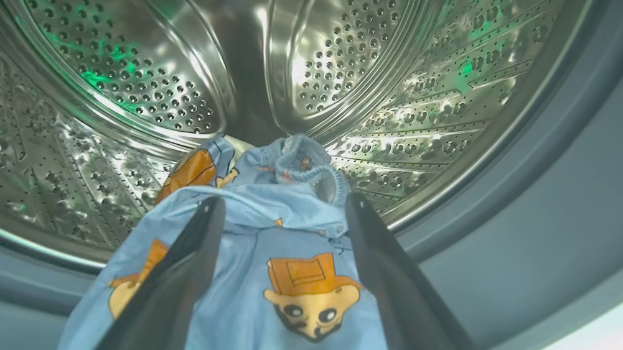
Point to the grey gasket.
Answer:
(579, 182)

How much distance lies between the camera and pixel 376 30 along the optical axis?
1.276 feet

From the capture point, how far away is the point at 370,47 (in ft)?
1.327

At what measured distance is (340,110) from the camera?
17.47 inches

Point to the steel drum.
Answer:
[143,57]

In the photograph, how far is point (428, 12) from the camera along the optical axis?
0.360m

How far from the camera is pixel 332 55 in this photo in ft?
1.336

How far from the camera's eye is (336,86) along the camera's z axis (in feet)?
1.427

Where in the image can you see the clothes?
(294, 281)
